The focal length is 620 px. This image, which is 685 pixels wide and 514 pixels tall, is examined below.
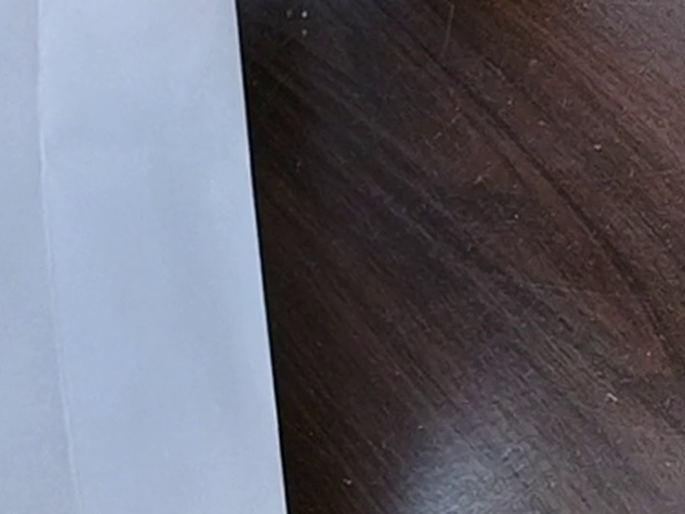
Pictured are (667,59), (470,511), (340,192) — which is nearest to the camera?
(667,59)

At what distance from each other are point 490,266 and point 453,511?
0.081 meters

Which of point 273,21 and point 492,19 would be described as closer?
point 492,19

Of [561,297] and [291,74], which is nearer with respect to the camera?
[561,297]

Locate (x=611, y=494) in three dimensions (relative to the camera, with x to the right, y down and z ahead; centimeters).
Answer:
(8.4, 7.1, 17.0)

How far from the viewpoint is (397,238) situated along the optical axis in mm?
203

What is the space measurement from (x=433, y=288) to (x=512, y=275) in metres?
0.026

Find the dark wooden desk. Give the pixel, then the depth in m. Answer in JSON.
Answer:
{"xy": [558, 315], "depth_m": 0.180}

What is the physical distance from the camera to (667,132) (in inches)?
6.55

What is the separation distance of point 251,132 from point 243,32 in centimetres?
4.2

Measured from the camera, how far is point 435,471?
19.5cm

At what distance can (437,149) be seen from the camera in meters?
0.198

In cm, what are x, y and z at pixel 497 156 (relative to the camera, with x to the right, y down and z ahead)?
(4.9, -3.1, 18.9)

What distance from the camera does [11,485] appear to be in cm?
10.1

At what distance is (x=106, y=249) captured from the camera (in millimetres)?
129

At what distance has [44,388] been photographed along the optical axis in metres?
0.111

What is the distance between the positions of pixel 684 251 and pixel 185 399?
145 millimetres

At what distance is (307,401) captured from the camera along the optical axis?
21.7 cm
